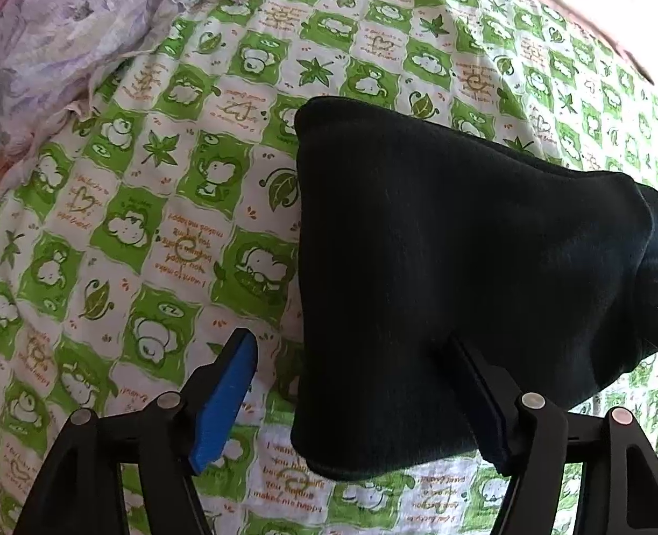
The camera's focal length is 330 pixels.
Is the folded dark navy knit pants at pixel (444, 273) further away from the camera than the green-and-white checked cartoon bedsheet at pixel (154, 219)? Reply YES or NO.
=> NO
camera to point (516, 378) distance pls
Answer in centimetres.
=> Approximately 12.0 cm
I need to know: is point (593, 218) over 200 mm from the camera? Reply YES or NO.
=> NO
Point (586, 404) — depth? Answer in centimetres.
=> Approximately 17.1 cm
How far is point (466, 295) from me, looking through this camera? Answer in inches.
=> Approximately 4.9 in
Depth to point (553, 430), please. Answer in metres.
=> Approximately 0.057 m
